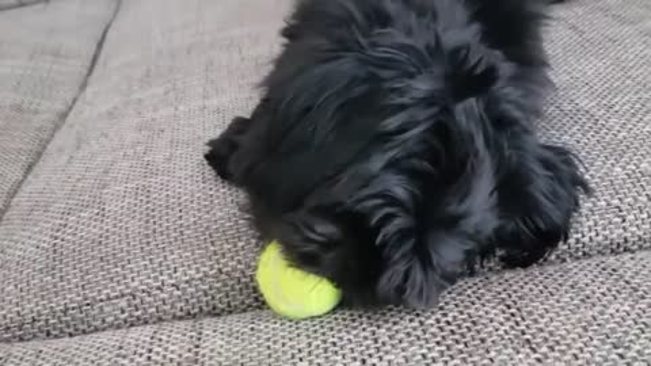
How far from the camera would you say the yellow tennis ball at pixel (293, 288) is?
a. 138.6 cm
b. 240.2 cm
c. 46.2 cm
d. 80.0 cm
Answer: d. 80.0 cm
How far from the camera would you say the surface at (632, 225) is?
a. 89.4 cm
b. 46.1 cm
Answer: a. 89.4 cm
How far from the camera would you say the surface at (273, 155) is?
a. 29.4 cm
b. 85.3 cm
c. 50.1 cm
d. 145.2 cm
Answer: b. 85.3 cm
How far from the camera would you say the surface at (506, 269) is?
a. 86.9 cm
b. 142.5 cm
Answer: a. 86.9 cm
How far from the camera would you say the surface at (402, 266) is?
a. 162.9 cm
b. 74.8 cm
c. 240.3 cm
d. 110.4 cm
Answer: b. 74.8 cm
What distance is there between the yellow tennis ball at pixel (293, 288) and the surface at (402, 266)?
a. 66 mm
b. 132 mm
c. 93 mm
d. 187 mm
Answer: c. 93 mm
